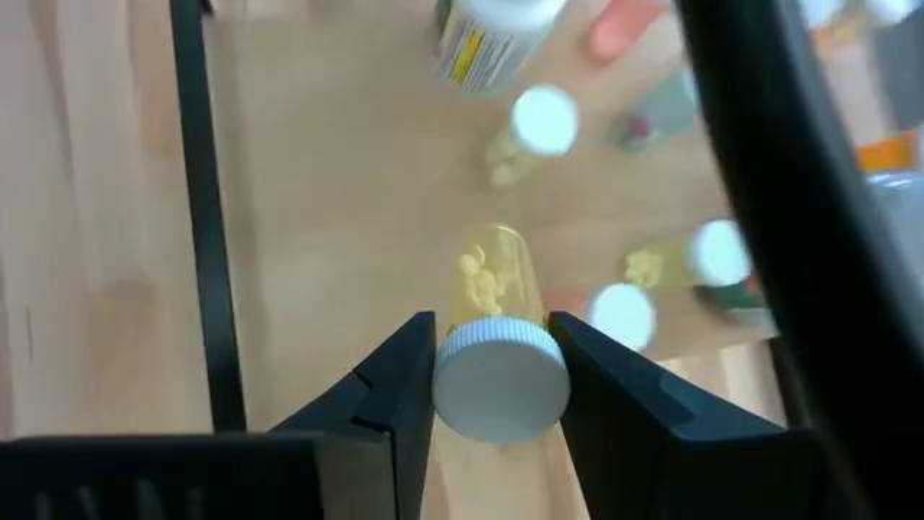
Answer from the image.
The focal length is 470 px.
Q: Need the farther of the pink bottle and the cap @ (501, 387) from the camera.
1: the pink bottle 2: the cap
A: 1: the pink bottle
Q: What distance separates the pink bottle @ (624, 26) from the cap @ (501, 387)?
1: 208mm 2: 339mm
A: 1: 208mm
Q: Is the cap @ (501, 387)'s width bigger than 40mm?
1: No 2: Yes
A: 1: No
